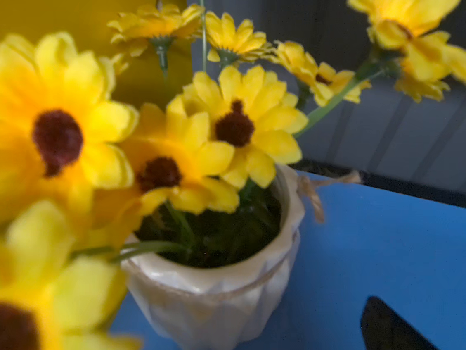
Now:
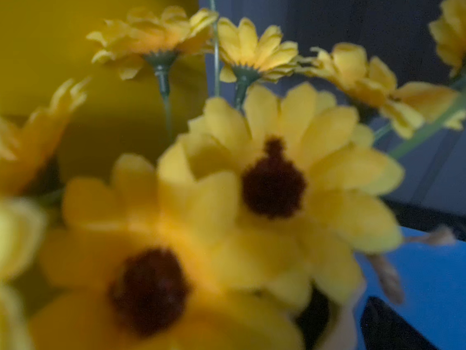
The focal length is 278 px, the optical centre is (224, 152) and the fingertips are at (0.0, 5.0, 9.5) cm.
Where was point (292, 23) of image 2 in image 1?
[266, 16]
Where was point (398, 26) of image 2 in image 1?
[353, 22]
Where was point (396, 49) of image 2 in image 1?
[350, 43]
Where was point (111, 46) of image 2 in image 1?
[125, 31]
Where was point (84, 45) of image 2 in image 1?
[105, 30]
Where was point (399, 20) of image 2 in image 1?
[355, 17]
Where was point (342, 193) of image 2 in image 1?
[272, 132]
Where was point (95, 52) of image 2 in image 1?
[113, 35]
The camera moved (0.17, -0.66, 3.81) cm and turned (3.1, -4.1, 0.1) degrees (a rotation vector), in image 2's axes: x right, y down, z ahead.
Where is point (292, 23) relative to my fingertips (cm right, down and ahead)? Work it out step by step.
In image 1: (266, 16)
Lens distortion: small
Corrected for the turn = (266, 16) rotated by (-3.1, 4.1, -0.1) degrees = (285, 32)
Shift in y = 32 - 23 = 9 px, too small to triangulate
Depth by eye ~ 26.3 cm
Right of the camera ~ 6.5 cm
Down from the camera ~ -11.4 cm
Offset = (right, down, depth) - fingertips = (6.5, -11.4, 26.3) - (0.0, 5.0, 9.5) = (6.5, -16.4, 16.8) cm
Would the fingertips close on that exact spot? no
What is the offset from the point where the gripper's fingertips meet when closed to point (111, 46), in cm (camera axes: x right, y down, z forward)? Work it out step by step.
In image 1: (125, 31)
Lens distortion: small
Corrected for the turn = (125, 31) rotated by (-3.1, 4.1, -0.1) degrees = (149, 51)
Shift in x = 149 - 111 = 38 px
Pixels from centre = 149 - 224 = -75 px
Depth = (focal length * move right - pixels from centre * move ahead) / shift = (278 * 0.17 - (-75) * 3.81) / 38 = (47.26 - (-285.75)) / 38 = 333.01 / 38 = 8.8 cm
Right of the camera = (x - centre x) * depth / focal length = (111 - 224) * 8.8 / 278 = -3.6 cm
Down from the camera = (y - centre y) * depth / focal length = (46 - 152) * 8.8 / 278 = -3.4 cm
Offset = (right, down, depth) - fingertips = (-3.6, -3.4, 8.8) - (0.0, 5.0, 9.5) = (-3.6, -8.4, -0.7) cm
Would the fingertips close on that exact spot? no
